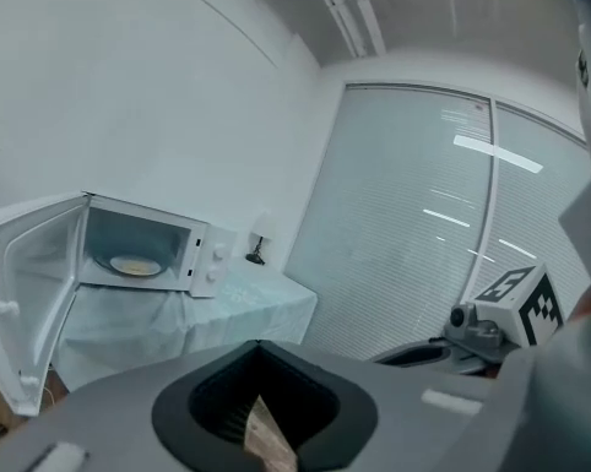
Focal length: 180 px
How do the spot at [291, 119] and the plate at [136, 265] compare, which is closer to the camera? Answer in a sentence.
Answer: Depth-wise, of the spot at [291, 119] and the plate at [136, 265], the nearer is the plate at [136, 265].
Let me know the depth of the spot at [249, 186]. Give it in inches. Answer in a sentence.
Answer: The camera is separated from the spot at [249, 186] by 47.1 inches.
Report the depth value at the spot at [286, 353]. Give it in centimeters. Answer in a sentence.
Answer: The spot at [286, 353] sits 8.5 centimeters from the camera.
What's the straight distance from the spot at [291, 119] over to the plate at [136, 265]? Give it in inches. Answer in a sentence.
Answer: The distance separating the spot at [291, 119] and the plate at [136, 265] is roughly 55.7 inches.
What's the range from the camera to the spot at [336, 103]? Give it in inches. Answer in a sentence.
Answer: The estimated depth of the spot at [336, 103] from the camera is 53.5 inches.
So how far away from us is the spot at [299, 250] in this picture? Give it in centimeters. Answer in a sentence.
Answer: The range from the camera to the spot at [299, 250] is 129.5 centimeters.
